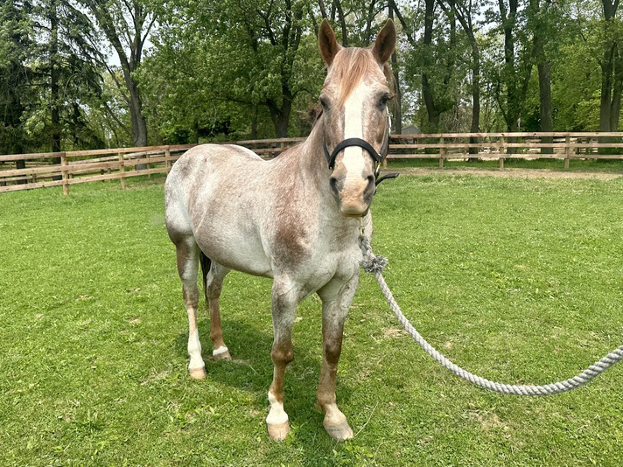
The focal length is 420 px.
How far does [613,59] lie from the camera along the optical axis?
19.6 metres

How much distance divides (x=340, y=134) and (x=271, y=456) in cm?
207

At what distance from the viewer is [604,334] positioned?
407cm

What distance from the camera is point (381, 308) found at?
4891 millimetres

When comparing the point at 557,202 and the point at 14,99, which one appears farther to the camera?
the point at 14,99

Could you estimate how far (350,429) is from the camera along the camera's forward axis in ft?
9.54

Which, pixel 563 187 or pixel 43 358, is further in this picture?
pixel 563 187

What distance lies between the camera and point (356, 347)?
13.2ft

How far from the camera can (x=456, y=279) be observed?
562 cm

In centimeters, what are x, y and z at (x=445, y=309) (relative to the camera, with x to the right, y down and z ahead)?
(151, 85, 477)

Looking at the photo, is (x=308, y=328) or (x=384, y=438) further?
(x=308, y=328)

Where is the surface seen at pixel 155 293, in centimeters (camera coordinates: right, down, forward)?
(-201, 77, 541)

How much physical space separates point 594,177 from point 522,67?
9287 mm

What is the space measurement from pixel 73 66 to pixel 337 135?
24.4 metres

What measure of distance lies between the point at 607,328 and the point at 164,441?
413 centimetres

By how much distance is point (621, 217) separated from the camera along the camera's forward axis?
8.38 m

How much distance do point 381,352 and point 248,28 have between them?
18381 millimetres

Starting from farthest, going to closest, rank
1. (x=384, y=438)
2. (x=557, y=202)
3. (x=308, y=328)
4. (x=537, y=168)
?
(x=537, y=168) > (x=557, y=202) > (x=308, y=328) > (x=384, y=438)

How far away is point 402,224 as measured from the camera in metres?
8.66

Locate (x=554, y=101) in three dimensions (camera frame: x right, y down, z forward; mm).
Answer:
(19192, -10488, 33662)

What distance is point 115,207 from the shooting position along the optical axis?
11.3 m

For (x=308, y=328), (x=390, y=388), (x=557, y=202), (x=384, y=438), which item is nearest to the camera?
(x=384, y=438)

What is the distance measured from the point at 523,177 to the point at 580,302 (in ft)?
34.5
